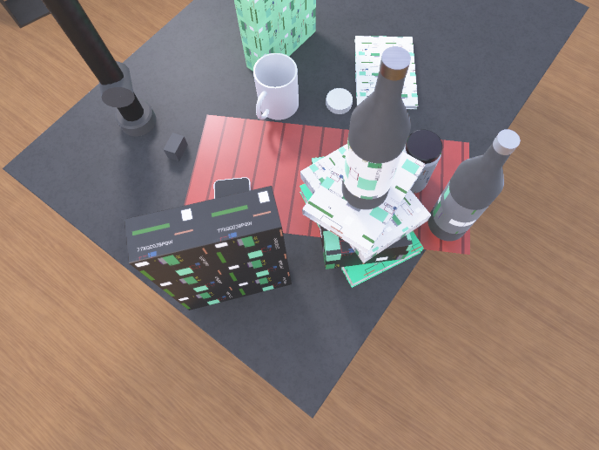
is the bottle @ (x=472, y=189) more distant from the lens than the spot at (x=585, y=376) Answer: no
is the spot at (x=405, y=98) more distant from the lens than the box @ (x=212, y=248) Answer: yes
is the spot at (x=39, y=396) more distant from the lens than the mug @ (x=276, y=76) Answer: yes
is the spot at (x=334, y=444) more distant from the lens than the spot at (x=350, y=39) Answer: yes
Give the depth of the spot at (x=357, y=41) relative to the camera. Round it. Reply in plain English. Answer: About 41 inches.
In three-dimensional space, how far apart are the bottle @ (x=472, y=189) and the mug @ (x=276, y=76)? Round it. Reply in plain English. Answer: It comes to 20 inches.
